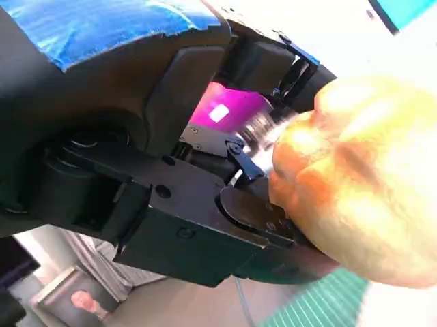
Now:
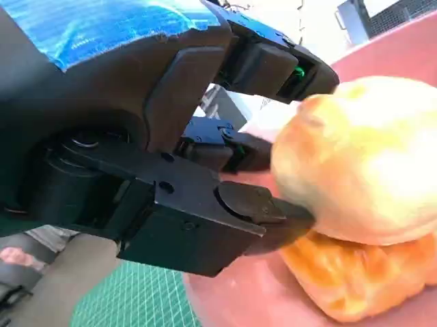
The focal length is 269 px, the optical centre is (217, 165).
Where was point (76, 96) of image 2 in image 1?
on the gripper
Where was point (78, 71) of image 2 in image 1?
on the gripper
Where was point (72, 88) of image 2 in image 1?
on the gripper
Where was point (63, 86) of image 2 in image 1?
on the gripper
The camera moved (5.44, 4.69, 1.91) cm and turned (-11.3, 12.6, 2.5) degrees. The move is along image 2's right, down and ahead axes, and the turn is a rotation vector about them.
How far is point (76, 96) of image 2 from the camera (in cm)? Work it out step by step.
Match in image 1: it moves with the camera, so can't triangulate
Depth by eye: about 5.4 cm
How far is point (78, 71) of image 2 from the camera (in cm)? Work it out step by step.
Match in image 1: it moves with the camera, so can't triangulate
Depth by eye: about 5.2 cm
